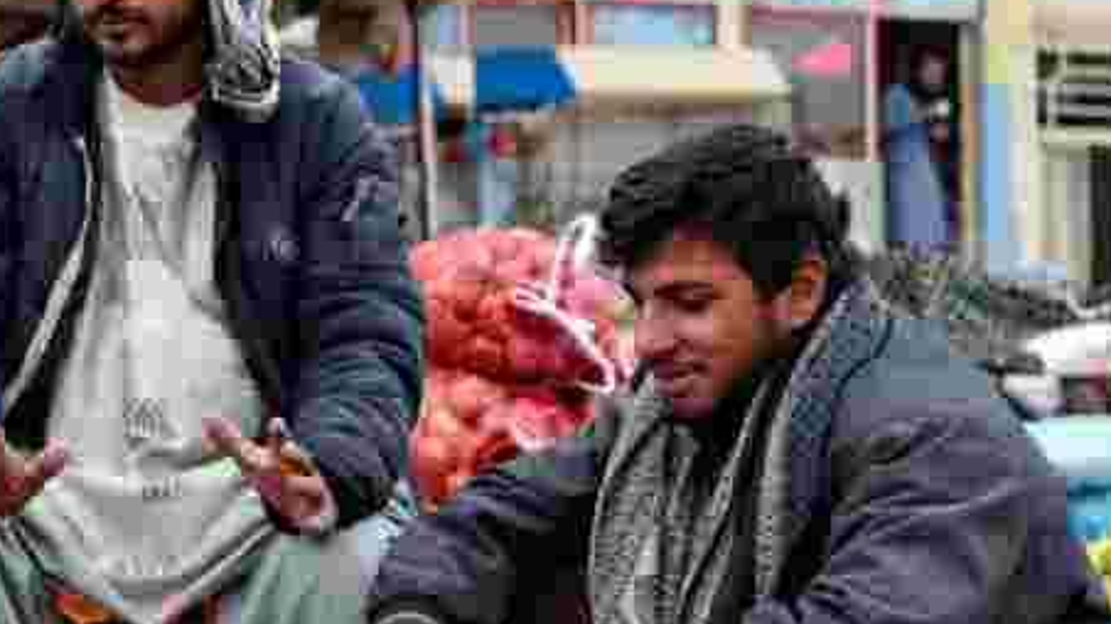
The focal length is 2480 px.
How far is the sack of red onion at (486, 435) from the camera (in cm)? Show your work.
Edges: (419, 411), (591, 411)
Real span ~ 34.9 cm
Apparent span = 591 - 419 = 172 px
Depth = focal length * real span / apparent span = 2480 * 34.9 / 172 = 503.2 cm
